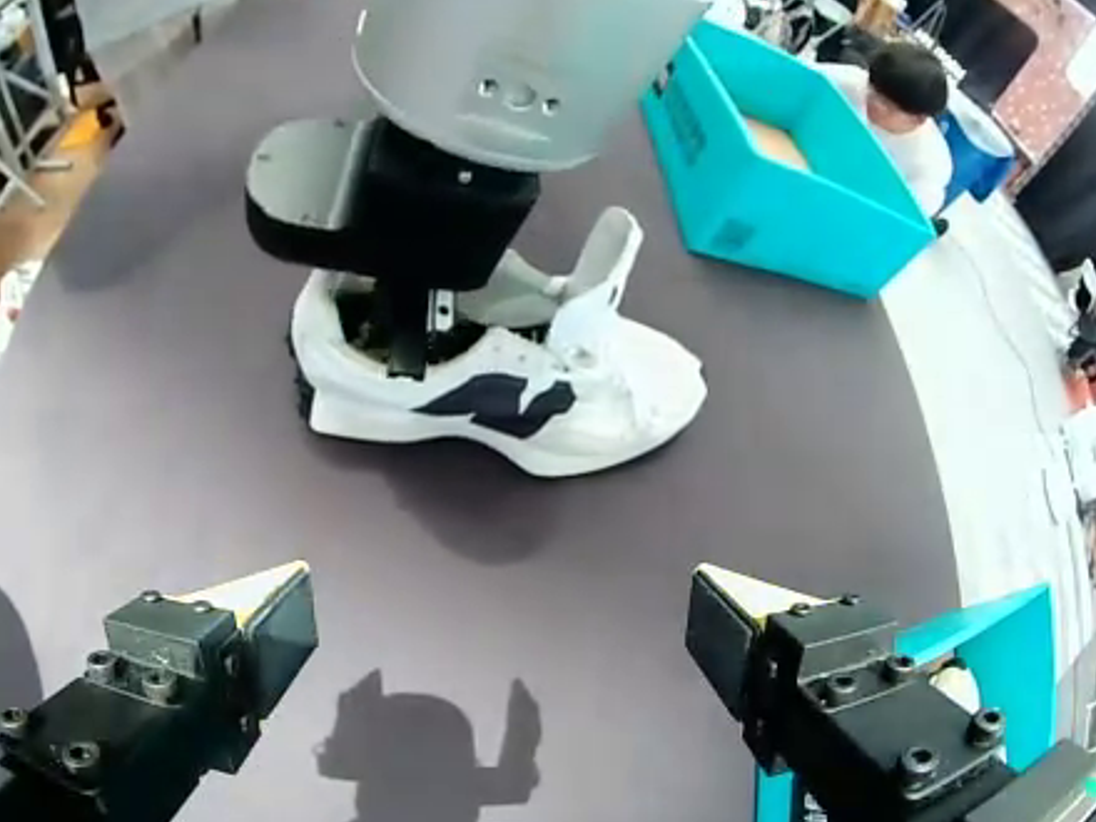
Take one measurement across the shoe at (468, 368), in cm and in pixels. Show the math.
Actual size ~ 24.0 cm
Edges: (307, 403), (650, 330)
Size in the image = sqrt((650 - 307)**2 + (403 - 330)**2) = 351 px
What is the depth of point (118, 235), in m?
0.380
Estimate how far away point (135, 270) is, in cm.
36.9
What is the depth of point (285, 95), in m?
0.512
